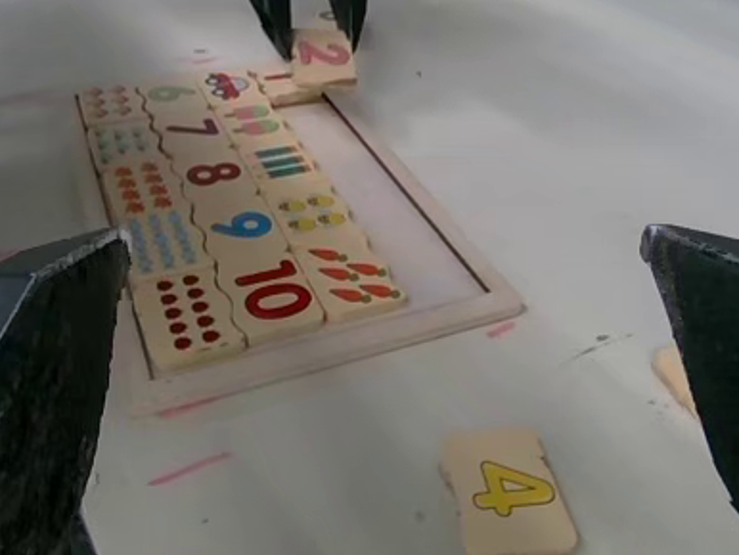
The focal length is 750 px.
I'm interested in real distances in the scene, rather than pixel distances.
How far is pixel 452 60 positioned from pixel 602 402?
0.229 m

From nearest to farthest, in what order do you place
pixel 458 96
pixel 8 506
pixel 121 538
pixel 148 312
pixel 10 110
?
pixel 8 506 < pixel 121 538 < pixel 148 312 < pixel 10 110 < pixel 458 96

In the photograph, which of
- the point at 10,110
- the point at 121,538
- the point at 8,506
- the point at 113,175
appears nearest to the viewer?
the point at 8,506

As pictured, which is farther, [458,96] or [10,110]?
[458,96]

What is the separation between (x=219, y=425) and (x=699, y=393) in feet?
0.467

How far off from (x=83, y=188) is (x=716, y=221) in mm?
250

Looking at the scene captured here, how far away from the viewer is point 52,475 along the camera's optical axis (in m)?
0.074

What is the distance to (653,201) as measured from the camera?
0.308 metres

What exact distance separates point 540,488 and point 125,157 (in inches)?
7.93

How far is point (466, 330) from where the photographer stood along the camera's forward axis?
0.800 feet

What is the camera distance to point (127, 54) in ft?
1.243

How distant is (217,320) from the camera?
0.233 m

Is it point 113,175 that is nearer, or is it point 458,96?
point 113,175

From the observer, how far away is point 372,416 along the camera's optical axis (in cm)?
21.6

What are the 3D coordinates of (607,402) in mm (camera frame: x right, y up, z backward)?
(69, -36, -227)

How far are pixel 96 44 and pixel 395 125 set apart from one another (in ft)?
0.576

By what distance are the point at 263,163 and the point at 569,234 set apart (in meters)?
0.123

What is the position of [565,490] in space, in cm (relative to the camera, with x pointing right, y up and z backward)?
(5.1, -5.5, -20.3)

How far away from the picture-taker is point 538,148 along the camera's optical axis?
0.335 m

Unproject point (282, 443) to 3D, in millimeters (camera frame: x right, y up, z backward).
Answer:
(-24, -45, -207)

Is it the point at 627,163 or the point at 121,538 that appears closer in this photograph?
the point at 121,538

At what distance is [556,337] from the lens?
0.246 metres

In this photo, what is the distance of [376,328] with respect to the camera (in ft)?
0.786
